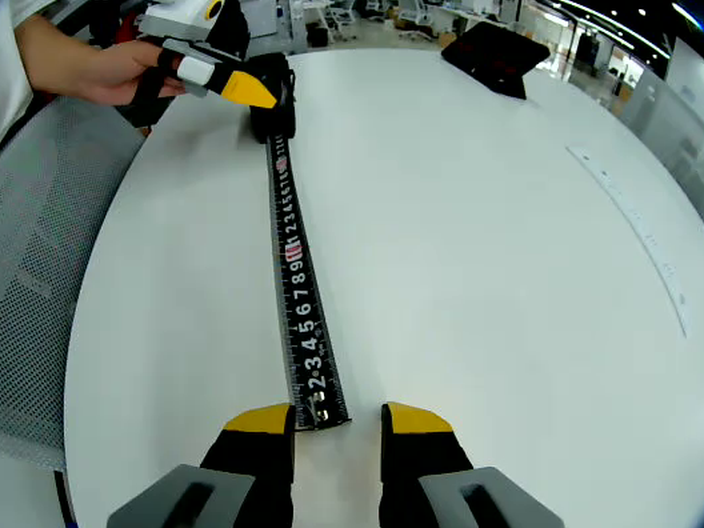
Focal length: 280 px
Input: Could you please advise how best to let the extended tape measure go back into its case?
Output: Slowly, guiding the tape in
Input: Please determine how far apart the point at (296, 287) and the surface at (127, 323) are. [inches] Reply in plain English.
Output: Best guess: 5.0 in.
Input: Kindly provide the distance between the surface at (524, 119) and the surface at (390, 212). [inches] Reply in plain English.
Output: Straight line: 10.9 in.
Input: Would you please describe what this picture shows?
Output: A gripper with yellow-tipped jaws is over a white table near the end of an extended black tape measure, while a person's hand holds a similar yellow-tipped device at the far end, with an office-like space in the background.
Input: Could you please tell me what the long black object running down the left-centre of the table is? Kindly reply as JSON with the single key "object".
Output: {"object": "tape measure"}
